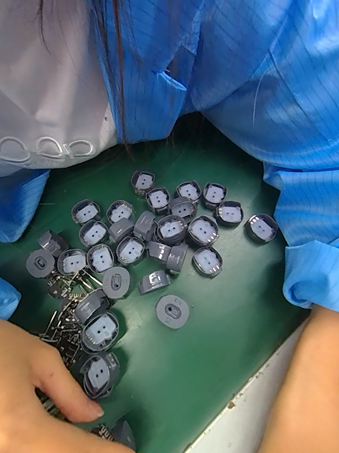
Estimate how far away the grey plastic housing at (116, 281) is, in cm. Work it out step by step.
Edge pixels: (116, 266), (116, 299)
Physical size: about 3.1 cm
Size in pixels = 299 - 266 = 33 px
Focal length: about 200 px
Distance = focal length * physical size / size in pixels = 200 * 3.1 / 33 = 18.8 cm
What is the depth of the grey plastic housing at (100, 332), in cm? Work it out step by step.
Edge pixels: (102, 313), (102, 351)
Physical size: about 3.2 cm
Size in pixels = 351 - 313 = 38 px
Distance = focal length * physical size / size in pixels = 200 * 3.2 / 38 = 16.8 cm
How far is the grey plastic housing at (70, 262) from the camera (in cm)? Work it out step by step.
Edge pixels: (57, 262), (86, 262)
Physical size: about 2.9 cm
Size in pixels = 86 - 57 = 29 px
Distance = focal length * physical size / size in pixels = 200 * 2.9 / 29 = 20.0 cm
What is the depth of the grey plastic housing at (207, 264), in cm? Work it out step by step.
Edge pixels: (210, 247), (210, 278)
Physical size: about 3.1 cm
Size in pixels = 278 - 247 = 31 px
Distance = focal length * physical size / size in pixels = 200 * 3.1 / 31 = 20.0 cm
